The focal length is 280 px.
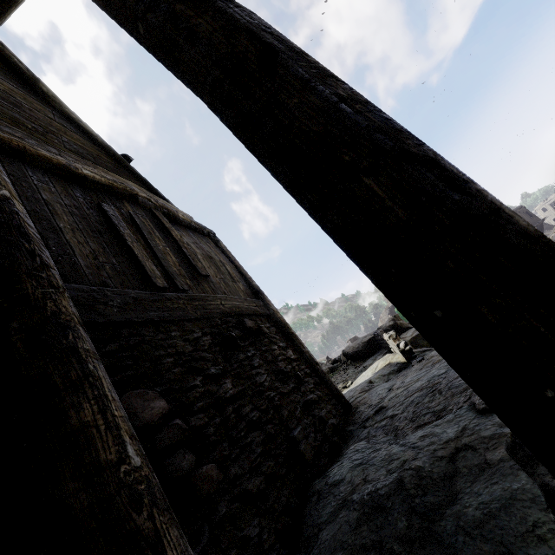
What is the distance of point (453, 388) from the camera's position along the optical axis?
11.1ft

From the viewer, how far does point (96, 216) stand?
360 centimetres

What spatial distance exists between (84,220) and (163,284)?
1183 millimetres

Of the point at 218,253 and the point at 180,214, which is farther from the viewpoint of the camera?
the point at 218,253

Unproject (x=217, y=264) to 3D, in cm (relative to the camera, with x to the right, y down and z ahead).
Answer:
(-123, -26, 565)

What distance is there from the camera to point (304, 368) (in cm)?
550

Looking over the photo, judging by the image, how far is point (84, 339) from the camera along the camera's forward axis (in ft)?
5.91

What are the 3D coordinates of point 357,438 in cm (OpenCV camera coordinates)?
(117, 235, 405)

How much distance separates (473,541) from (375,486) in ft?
2.46

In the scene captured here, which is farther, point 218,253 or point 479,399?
point 218,253

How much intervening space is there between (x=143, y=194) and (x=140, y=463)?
4.53 metres

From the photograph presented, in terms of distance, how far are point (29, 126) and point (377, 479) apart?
605 centimetres

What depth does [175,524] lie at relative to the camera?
1.46m

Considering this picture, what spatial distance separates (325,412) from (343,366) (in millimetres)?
11493

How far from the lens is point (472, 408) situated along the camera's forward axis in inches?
104

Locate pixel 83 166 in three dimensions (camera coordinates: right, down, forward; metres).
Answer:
(-3.00, -1.72, 4.29)

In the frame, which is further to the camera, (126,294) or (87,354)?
(126,294)

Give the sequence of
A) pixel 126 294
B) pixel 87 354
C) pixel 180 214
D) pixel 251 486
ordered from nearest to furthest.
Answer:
pixel 87 354
pixel 251 486
pixel 126 294
pixel 180 214

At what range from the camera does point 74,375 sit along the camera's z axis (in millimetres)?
1563

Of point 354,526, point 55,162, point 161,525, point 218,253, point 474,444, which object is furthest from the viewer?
point 218,253

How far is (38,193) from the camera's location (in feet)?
9.98

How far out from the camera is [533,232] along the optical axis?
2.46 feet

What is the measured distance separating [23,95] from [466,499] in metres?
6.99
